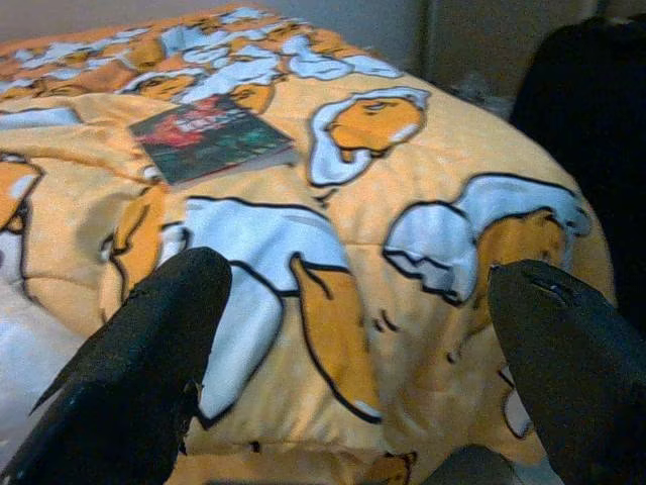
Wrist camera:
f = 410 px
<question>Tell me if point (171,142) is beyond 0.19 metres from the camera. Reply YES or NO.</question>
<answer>YES</answer>
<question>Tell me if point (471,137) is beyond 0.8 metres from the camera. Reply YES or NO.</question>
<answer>NO</answer>
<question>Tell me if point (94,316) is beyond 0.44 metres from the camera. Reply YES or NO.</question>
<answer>NO</answer>
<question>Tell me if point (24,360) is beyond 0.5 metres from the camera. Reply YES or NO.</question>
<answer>NO</answer>
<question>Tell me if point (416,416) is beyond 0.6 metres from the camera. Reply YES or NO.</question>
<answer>NO</answer>
